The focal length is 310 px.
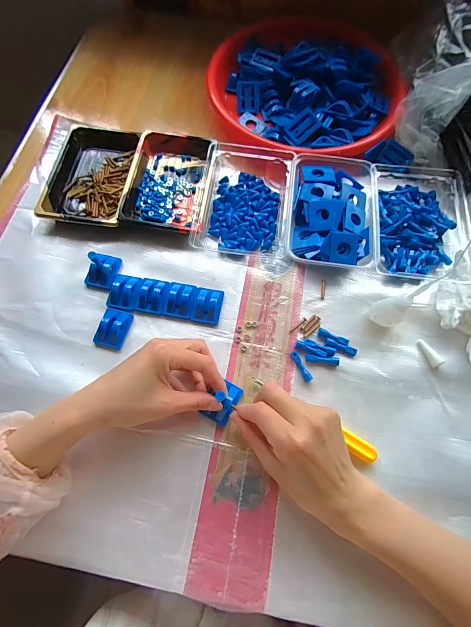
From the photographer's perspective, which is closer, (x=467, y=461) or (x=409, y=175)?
(x=467, y=461)

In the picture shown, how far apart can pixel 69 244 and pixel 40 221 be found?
5.4 cm

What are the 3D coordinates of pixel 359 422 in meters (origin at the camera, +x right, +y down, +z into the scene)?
(0.135, 0.119, 0.342)

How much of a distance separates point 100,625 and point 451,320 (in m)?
0.484

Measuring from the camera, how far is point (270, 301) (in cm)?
38.9

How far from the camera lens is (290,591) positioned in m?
0.286

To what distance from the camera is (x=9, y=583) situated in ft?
3.100

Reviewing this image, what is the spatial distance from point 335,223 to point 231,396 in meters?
0.248

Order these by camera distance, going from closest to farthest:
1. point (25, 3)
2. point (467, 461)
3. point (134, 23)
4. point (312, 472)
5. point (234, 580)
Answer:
point (312, 472), point (234, 580), point (467, 461), point (134, 23), point (25, 3)

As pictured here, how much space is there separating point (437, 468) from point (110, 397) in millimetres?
332

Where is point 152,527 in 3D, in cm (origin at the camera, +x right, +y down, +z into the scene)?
(-8.0, 20.7, 30.4)

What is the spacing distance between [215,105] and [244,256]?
256mm

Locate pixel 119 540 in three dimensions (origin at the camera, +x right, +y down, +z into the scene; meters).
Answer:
(-0.110, 0.217, 0.300)

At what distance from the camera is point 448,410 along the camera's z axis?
1.134 feet

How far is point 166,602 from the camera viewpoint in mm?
350

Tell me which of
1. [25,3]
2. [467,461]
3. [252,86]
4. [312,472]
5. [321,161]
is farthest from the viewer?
[25,3]

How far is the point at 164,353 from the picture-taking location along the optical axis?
29.3 cm

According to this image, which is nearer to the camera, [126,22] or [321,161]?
[321,161]

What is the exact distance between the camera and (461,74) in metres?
0.414

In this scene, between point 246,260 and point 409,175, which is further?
point 409,175

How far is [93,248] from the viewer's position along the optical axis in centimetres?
41.1

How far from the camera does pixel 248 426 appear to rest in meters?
0.304

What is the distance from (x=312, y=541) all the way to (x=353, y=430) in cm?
11.2
